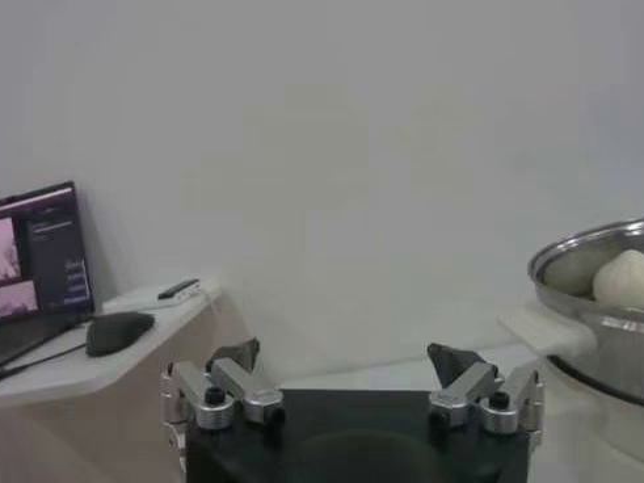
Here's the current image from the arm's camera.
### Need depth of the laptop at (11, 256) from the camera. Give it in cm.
Depth: 85.3 cm.

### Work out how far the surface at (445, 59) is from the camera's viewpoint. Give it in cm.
I'd say 66.8 cm.

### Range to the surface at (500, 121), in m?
It's roughly 0.668 m from the lens.

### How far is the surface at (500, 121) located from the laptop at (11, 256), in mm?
Close to 937 mm.

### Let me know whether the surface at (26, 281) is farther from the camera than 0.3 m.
Yes.

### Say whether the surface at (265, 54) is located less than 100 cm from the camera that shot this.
Yes.

